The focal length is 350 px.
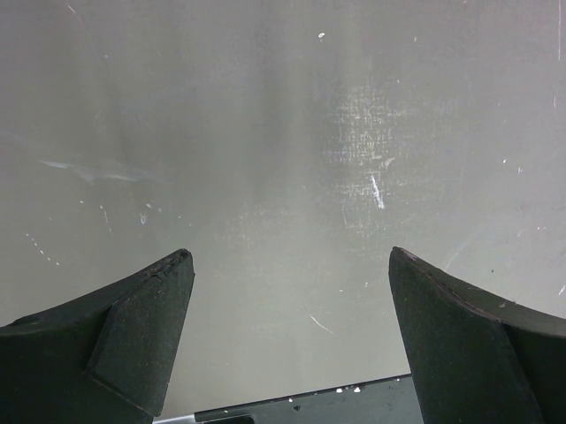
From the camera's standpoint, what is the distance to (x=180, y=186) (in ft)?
0.762

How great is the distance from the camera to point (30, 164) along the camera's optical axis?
0.698 feet

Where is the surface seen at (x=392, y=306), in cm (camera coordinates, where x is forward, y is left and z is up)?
(29.1, -8.8, -7.9)

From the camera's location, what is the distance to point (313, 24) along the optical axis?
0.701 feet

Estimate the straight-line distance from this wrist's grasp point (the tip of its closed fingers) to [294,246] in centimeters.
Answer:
11.1

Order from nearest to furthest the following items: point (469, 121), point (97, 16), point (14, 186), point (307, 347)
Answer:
point (97, 16)
point (14, 186)
point (469, 121)
point (307, 347)

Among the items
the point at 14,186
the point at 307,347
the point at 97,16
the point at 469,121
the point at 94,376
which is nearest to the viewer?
the point at 94,376

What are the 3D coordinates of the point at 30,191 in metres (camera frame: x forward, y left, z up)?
(0.218, 0.164, 0.014)

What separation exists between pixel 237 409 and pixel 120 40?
0.295 metres

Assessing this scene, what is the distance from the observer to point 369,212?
26.0 cm

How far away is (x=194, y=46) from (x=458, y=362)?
209mm

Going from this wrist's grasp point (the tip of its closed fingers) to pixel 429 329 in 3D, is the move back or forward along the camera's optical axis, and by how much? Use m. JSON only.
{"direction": "back", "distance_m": 0.045}

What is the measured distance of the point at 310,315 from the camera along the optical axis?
28.1 centimetres

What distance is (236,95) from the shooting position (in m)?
0.220

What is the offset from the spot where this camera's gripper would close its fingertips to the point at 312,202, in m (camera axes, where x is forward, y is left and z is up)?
(0.102, -0.017, 0.026)

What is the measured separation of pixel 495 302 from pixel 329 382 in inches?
10.05

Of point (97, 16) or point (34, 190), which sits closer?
point (97, 16)

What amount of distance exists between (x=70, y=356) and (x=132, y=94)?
18.2 cm

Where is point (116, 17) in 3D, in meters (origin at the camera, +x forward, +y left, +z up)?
(0.196, 0.098, 0.112)

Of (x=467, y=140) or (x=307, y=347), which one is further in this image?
(x=307, y=347)

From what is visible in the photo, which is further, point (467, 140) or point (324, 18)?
point (467, 140)

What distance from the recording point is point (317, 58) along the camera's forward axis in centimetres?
22.0

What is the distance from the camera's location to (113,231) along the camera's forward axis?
23.4 cm

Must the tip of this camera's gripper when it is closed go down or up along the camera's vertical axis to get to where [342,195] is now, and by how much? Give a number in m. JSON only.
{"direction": "up", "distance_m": 0.031}

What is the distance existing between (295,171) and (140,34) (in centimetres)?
12.6

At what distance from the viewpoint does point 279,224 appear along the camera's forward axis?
0.252 m

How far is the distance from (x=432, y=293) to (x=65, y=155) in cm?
22.2
